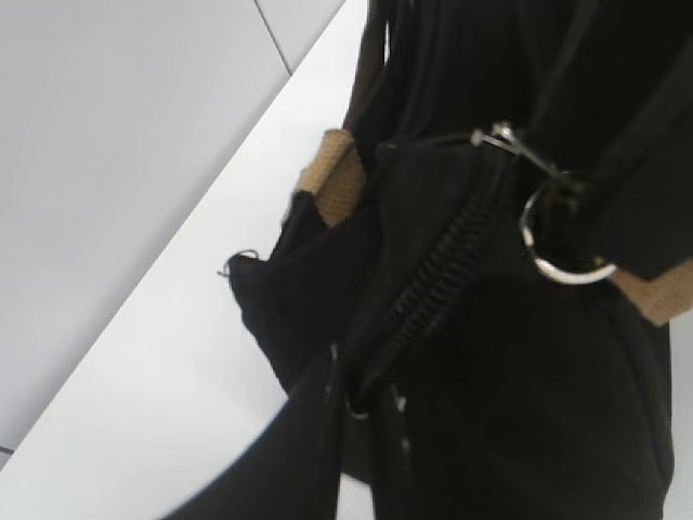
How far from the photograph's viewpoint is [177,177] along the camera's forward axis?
1.340 feet

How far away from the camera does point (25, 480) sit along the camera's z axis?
13.81 inches

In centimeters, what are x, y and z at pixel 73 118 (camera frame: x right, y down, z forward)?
(-16.1, -7.3, 31.1)

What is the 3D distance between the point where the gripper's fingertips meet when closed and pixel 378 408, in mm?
29

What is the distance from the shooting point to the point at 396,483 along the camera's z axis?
0.071 m

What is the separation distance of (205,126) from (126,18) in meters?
0.109

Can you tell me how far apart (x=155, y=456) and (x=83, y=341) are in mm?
119

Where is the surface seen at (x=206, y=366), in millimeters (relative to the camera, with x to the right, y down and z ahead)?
(-95, 81, 354)

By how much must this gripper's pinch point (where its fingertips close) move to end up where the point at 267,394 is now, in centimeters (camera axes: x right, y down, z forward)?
(-5.3, 6.0, 20.9)

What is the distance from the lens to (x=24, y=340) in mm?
354

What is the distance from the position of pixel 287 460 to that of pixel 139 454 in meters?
0.305

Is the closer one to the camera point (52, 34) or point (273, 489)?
point (273, 489)

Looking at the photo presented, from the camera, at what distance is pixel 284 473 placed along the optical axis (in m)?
0.071

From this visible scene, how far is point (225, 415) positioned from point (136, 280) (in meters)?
0.147

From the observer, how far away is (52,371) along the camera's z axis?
0.386 m

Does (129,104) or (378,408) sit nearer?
(378,408)

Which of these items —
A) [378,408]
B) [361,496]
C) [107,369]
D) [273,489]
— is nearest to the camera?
[273,489]

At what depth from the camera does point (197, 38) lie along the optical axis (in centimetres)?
36.2

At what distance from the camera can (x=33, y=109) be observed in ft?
0.948

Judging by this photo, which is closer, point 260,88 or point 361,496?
point 361,496

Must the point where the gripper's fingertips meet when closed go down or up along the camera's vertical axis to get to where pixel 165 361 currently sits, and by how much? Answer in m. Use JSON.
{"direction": "down", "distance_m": 0.047}

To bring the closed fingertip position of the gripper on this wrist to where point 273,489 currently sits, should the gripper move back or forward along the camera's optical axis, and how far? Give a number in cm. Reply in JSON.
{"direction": "back", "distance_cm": 5.3}

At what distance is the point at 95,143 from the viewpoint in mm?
333

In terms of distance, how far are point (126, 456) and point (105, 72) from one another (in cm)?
23.6

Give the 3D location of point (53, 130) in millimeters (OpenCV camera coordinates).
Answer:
(-168, -65, 304)

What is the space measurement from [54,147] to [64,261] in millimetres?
81

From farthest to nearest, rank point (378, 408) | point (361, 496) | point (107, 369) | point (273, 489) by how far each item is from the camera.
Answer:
point (107, 369), point (361, 496), point (378, 408), point (273, 489)
